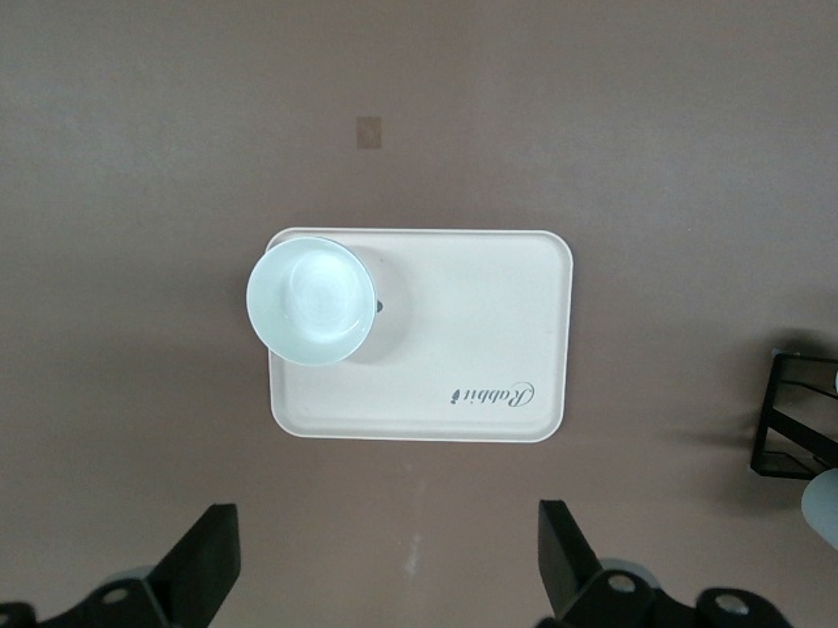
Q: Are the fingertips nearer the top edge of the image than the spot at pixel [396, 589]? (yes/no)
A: Yes.
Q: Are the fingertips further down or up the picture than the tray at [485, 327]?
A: Down.
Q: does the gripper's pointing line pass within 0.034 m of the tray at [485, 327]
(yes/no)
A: No.
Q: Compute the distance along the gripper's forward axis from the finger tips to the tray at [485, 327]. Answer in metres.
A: 0.36
